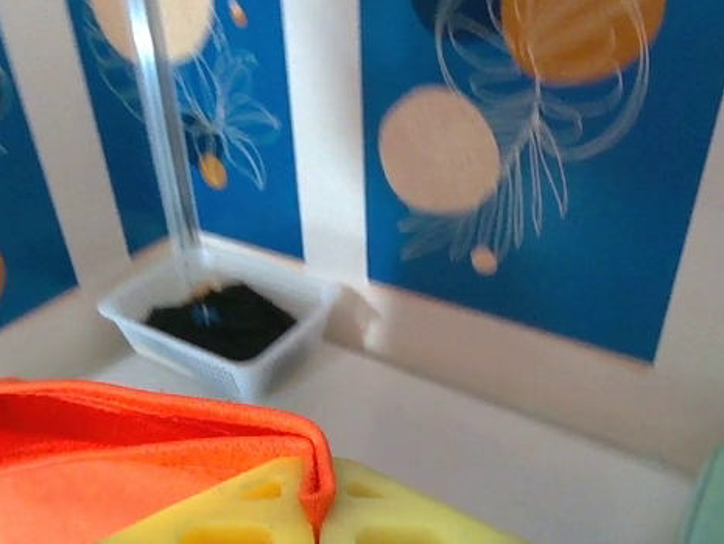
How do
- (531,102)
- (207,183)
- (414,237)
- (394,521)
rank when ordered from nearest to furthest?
1. (394,521)
2. (531,102)
3. (414,237)
4. (207,183)

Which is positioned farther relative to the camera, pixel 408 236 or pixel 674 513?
pixel 408 236

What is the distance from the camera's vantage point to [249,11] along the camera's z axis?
86.6 centimetres

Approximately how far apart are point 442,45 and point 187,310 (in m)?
0.591

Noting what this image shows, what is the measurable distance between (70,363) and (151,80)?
501mm

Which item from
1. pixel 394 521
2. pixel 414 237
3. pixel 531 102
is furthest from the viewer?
pixel 414 237

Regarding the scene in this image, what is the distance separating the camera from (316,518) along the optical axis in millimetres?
72

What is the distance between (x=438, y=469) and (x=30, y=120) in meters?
0.756

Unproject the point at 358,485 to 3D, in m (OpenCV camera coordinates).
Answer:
(-0.001, 0.029, 0.082)

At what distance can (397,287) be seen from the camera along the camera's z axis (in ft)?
3.123

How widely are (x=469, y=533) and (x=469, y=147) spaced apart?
2.467 feet

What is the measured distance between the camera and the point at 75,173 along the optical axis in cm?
93.4

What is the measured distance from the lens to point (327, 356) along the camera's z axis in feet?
3.347

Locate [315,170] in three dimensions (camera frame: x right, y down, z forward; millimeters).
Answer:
(-73, -155, 938)

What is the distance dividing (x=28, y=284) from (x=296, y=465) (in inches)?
38.18

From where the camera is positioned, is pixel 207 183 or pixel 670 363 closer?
pixel 670 363

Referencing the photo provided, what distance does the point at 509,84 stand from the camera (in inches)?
28.63

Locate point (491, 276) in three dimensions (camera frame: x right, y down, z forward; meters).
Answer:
(0.175, 0.006, 0.855)

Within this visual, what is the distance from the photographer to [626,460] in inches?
32.31

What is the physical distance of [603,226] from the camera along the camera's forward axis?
74.6cm

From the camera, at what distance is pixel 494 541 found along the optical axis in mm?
68

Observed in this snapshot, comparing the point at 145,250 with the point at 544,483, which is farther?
the point at 145,250

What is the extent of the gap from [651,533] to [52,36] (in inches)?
39.97
